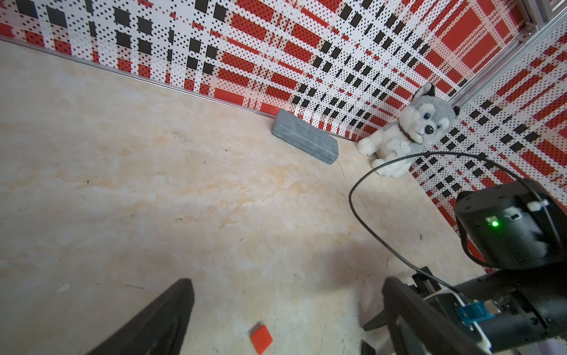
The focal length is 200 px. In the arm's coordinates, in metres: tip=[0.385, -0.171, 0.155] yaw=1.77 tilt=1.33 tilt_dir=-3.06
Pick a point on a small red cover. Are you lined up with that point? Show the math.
Small red cover: at (260, 339)
Going straight down, the gripper lands at: (215, 347)
Gap right in the image ~ 0.041 m
Gap up in the image ~ 0.008 m
Image right, in the arm's axes = (cos(yaw), sin(yaw)) = (cos(1.77), sin(1.77)) = (-0.198, 0.980)
Image up, in the arm's axes = (-sin(yaw), cos(yaw)) = (-0.980, -0.198)
Move = gap right * image right + gap up * image up = 0.041 * (-0.198, 0.980) + 0.008 * (-0.980, -0.198) = (-0.016, 0.039) m
Target = tip + move = (0.385, -0.171) + (-0.016, 0.039) = (0.369, -0.132) m
Distance to move = sqrt((-0.016)**2 + 0.039**2) = 0.042 m
Lined up (within 0.02 m)? 0.042 >= 0.02, so no
